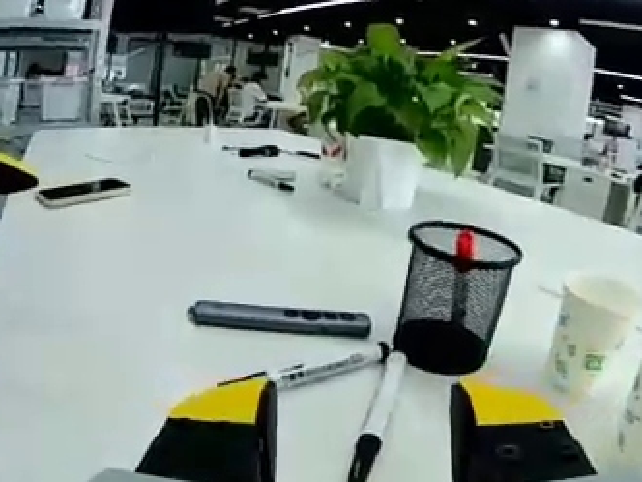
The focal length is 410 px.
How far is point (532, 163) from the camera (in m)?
3.19
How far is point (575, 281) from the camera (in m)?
0.28
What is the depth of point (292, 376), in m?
0.25
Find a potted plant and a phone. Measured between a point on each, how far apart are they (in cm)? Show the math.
Potted plant: at (407, 107), depth ≈ 64.8 cm
Phone: at (68, 194), depth ≈ 52.6 cm
Offset across the image ≈ 55.1 cm
Depth offset = 64.8 - 52.6 = 12.2 cm
Total distance = sqrt(offset across the image^2 + depth offset^2) = sqrt(55.1^2 + 12.2^2) = 56.4 cm
